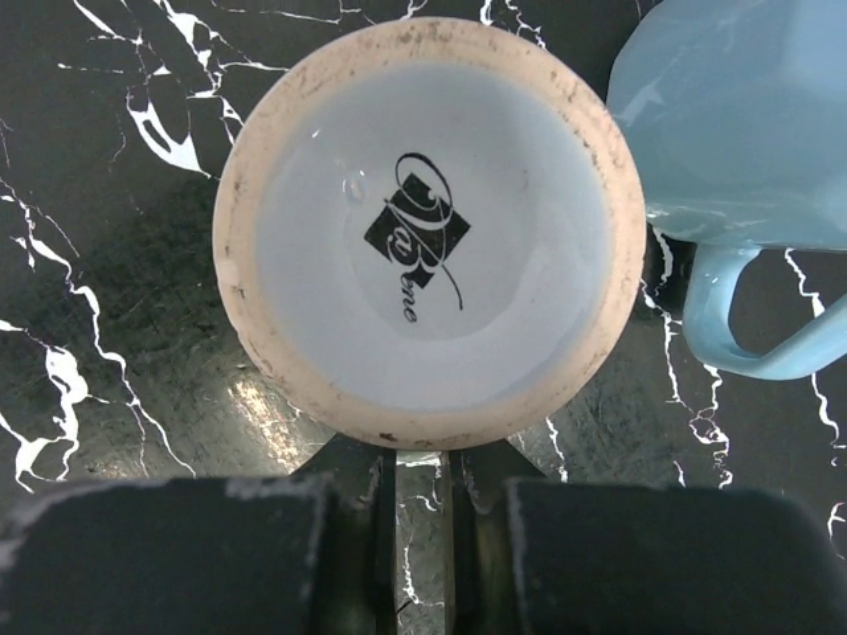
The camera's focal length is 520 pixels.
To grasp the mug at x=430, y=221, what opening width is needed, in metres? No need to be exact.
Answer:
0.07m
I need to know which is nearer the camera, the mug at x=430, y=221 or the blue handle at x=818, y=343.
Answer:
the mug
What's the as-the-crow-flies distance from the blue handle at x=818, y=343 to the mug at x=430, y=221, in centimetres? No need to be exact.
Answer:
10cm
